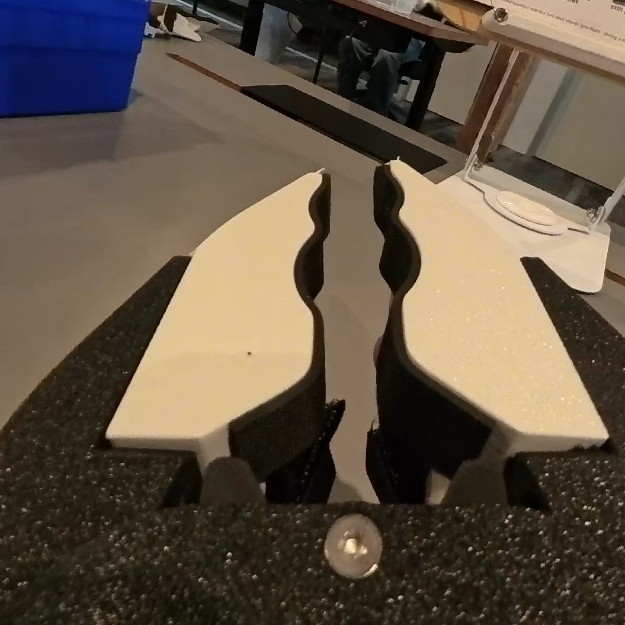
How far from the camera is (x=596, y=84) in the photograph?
2974 millimetres

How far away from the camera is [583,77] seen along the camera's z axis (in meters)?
2.99

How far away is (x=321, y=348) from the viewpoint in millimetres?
79

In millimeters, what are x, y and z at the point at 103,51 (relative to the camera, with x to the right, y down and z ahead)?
(-158, -203, 347)

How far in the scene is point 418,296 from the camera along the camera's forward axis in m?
0.08

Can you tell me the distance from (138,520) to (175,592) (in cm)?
1.2

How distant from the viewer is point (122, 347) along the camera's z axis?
0.08m

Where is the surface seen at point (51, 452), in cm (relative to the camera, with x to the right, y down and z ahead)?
(-3.2, 1.6, 6.9)

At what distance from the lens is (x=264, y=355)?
0.253 feet

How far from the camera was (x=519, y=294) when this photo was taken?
82 mm

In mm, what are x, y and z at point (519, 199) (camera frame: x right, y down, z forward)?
(214, -119, 457)

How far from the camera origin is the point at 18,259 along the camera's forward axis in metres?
0.24

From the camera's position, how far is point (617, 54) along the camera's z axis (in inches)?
12.70
